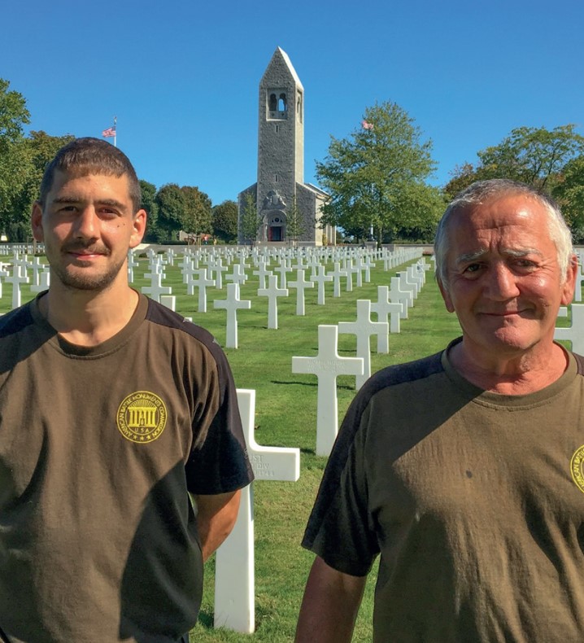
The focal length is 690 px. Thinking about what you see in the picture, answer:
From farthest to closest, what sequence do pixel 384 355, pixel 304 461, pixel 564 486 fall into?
1. pixel 384 355
2. pixel 304 461
3. pixel 564 486

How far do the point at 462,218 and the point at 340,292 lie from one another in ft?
57.5

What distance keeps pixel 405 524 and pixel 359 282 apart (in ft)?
66.0

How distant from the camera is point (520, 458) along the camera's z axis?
1404mm

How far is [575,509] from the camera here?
54.4 inches

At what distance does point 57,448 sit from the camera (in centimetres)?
176

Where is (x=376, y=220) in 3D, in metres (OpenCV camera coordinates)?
(5.68, -6.71, 46.19)

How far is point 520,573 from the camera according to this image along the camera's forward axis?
1.39m

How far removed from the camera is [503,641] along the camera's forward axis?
1.38m

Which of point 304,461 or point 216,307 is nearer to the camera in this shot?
point 304,461

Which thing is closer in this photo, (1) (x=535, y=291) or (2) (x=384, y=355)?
(1) (x=535, y=291)

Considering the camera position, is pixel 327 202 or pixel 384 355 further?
pixel 327 202

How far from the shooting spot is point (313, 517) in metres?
1.64

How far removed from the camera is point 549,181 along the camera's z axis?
44812 mm

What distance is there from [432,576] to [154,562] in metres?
0.75

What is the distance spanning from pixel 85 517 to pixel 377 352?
808 cm

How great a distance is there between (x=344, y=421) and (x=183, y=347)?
0.53m

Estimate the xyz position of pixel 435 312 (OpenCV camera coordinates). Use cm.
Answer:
(309, -20, 1491)

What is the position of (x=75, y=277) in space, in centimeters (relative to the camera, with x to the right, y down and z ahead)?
(-59, -12, 189)

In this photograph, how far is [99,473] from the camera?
179 cm

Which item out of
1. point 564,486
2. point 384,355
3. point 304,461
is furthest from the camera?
point 384,355

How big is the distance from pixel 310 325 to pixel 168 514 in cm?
1092

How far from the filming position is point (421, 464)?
146 centimetres
